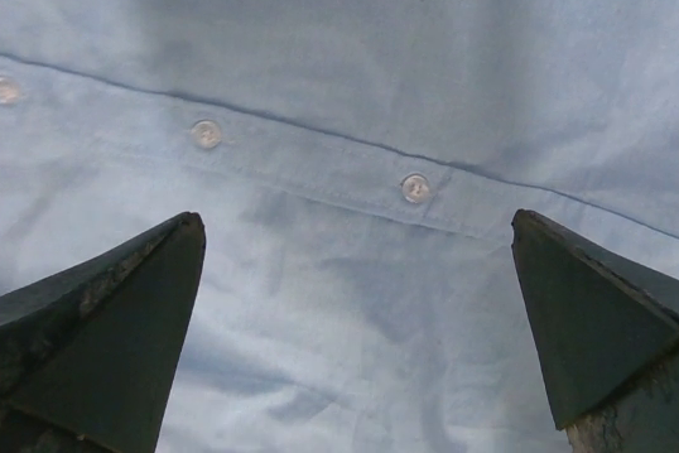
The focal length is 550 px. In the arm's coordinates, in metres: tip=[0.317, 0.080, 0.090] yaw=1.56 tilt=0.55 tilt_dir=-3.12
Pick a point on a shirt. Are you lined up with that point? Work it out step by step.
Shirt: pixel (345, 48)
Where the gripper would land: (363, 135)
Error right in the image ≈ -0.007 m
Error up in the image ≈ 0.036 m
Image right, in the arm's axes = (cos(yaw), sin(yaw)) = (cos(1.56), sin(1.56)) = (0.011, 1.000)
Image up, in the arm's axes = (-sin(yaw), cos(yaw)) = (-1.000, 0.011)
Move = error right × image right + error up × image up = -0.007 × (0.011, 1.000) + 0.036 × (-1.000, 0.011) = (-0.036, -0.007) m
Goal = tip + move = (0.317, 0.080) + (-0.036, -0.007) = (0.281, 0.073) m
Length of the move = √((-0.036)² + (-0.007)²) = 0.037 m
Lined up (within 0.02 m)? 0.037 ≥ 0.02, so no
